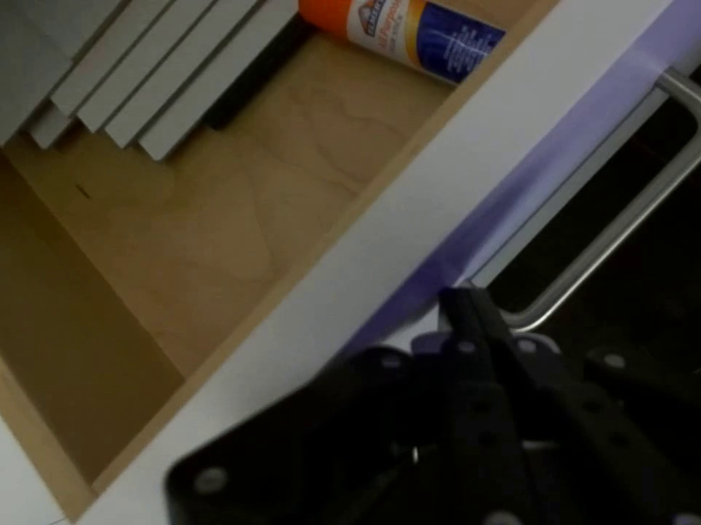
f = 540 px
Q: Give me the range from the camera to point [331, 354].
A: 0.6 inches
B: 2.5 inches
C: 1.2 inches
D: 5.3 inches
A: D
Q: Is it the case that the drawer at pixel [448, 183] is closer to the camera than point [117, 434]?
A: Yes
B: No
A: A
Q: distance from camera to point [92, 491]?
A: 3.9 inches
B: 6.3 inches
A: B
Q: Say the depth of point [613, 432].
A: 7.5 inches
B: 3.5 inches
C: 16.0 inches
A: B
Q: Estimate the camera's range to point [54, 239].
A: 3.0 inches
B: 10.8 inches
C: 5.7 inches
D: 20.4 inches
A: B
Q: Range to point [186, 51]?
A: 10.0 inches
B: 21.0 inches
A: A
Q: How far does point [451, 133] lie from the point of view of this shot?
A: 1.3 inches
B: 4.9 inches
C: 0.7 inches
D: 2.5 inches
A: B
